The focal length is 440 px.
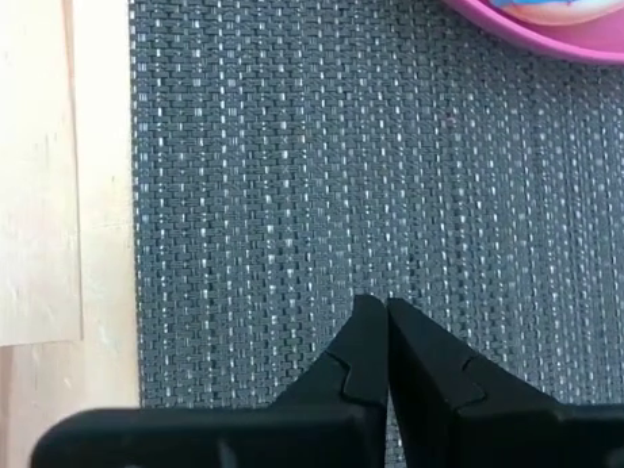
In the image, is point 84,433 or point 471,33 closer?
point 84,433

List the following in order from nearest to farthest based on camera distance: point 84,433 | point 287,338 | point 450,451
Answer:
1. point 84,433
2. point 450,451
3. point 287,338

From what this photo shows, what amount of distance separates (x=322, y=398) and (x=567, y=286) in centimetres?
14.3

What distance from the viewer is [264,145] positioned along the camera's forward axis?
0.519ft

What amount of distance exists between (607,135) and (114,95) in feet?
0.615

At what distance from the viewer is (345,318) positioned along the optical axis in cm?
15.6

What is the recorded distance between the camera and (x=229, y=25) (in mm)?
160

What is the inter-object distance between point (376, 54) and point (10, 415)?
0.174 meters

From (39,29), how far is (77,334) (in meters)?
0.103

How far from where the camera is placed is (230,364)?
0.152 meters

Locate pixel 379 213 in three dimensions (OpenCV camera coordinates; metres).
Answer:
(0.025, -0.008, 0.160)

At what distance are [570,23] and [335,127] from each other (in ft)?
0.296

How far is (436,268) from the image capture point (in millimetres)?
160

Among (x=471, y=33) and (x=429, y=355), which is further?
(x=471, y=33)

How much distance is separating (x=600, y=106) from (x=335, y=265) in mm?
127

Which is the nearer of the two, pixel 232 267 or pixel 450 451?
pixel 450 451

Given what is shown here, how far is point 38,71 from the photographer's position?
154 mm

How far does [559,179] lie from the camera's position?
0.167 meters

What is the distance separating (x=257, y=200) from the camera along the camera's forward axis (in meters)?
0.157

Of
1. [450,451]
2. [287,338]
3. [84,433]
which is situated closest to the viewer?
[84,433]

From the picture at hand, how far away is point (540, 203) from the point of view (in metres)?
0.166

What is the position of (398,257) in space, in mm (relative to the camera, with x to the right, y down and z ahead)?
(32, 9, 159)

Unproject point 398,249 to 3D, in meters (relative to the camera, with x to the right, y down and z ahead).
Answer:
(0.032, 0.006, 0.160)
